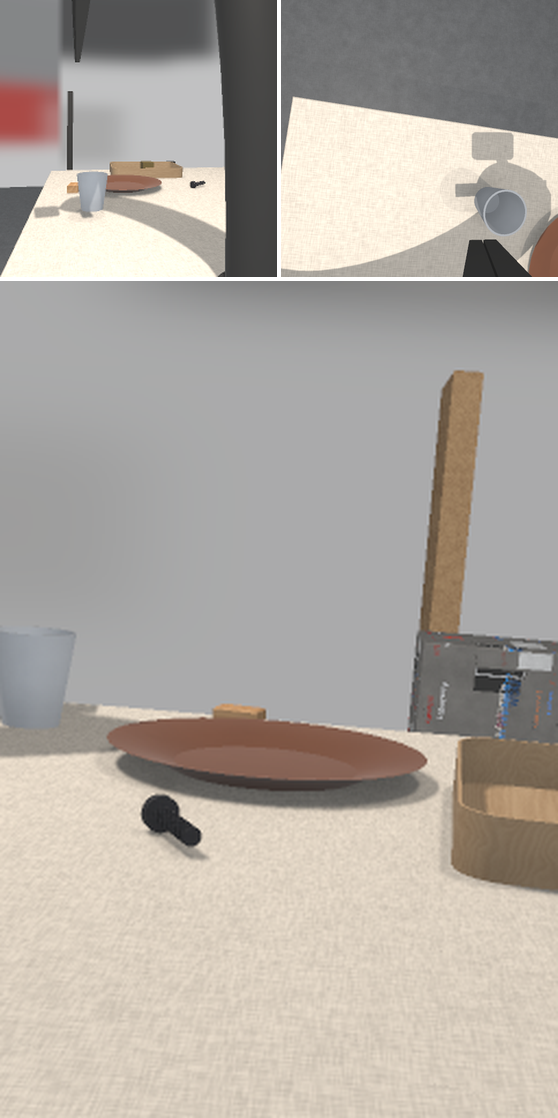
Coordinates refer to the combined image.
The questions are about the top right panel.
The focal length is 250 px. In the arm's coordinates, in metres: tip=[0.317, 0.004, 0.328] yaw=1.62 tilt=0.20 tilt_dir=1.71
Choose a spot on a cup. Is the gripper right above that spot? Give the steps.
Cup: pixel (501, 210)
Going straight down, the gripper lands at: (425, 172)
Error right in the picture ≈ 0.131 m
Error up in the picture ≈ -0.071 m
Picture right, in the arm's axes = (cos(yaw), sin(yaw)) = (cos(1.62), sin(1.62)) = (-0.049, 0.999)
Picture up, in the arm's axes = (-sin(yaw), cos(yaw)) = (-0.999, -0.049)
Move = error right × picture right + error up × picture up = 0.131 × (-0.049, 0.999) + (-0.071) × (-0.999, -0.049) = (0.065, 0.134) m
Goal = tip + move = (0.317, 0.004) + (0.065, 0.134) = (0.382, 0.138) m
Distance to move = √(0.065² + 0.134²) = 0.149 m
Lined up (within 0.02 m)? 0.149 ≥ 0.02, so no
